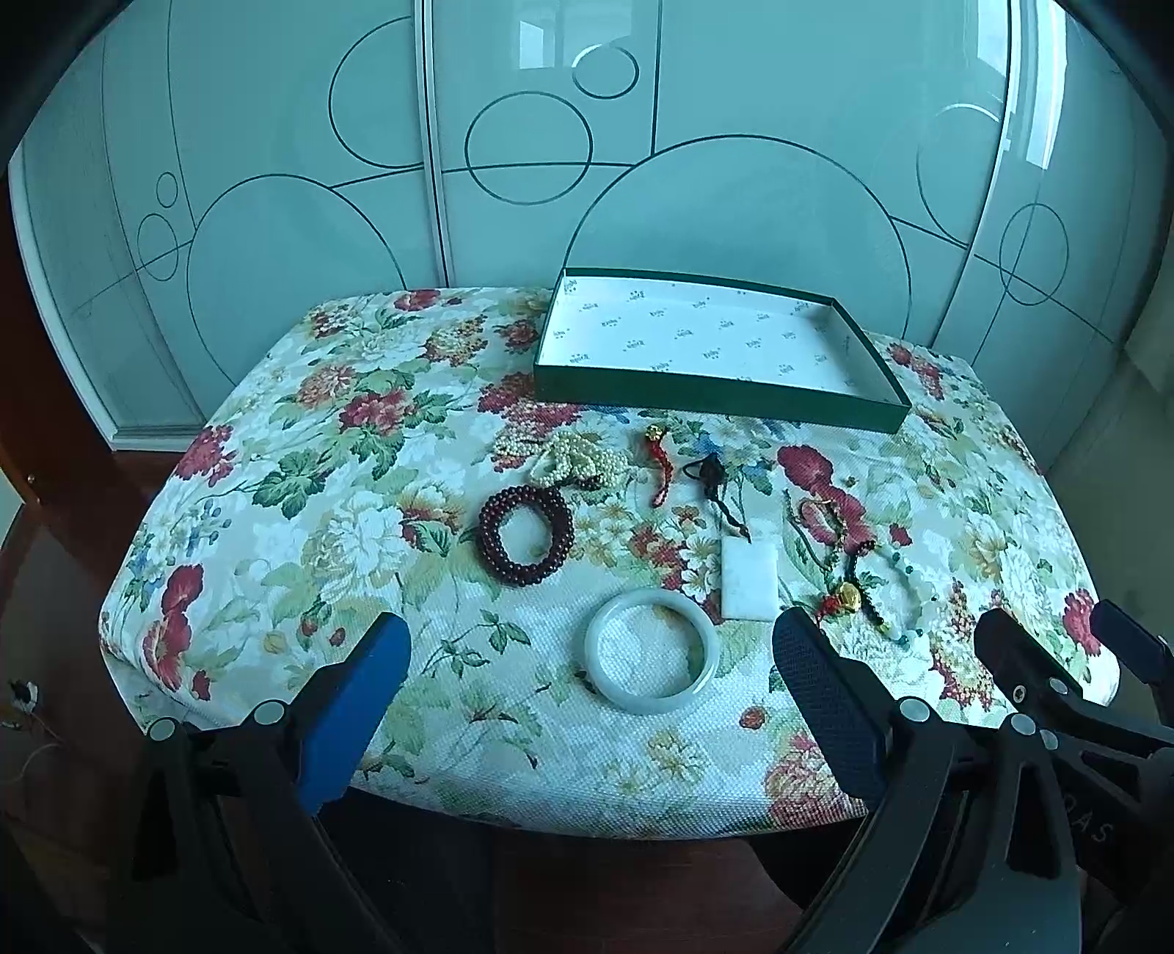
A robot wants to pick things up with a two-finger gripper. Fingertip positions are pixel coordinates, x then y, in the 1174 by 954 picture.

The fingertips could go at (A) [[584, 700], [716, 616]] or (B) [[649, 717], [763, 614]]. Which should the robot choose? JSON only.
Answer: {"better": "A", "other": "slips"}

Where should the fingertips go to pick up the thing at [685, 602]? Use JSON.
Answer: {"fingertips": [[570, 671], [716, 616]]}

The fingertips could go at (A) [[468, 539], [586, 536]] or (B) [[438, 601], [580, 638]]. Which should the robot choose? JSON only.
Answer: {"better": "A", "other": "misses"}

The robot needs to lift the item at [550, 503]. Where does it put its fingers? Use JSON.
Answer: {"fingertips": [[462, 547], [590, 526]]}

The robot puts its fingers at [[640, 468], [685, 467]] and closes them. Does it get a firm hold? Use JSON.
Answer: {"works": true}

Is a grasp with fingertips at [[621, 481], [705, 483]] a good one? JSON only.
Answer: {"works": false, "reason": "blocked"}

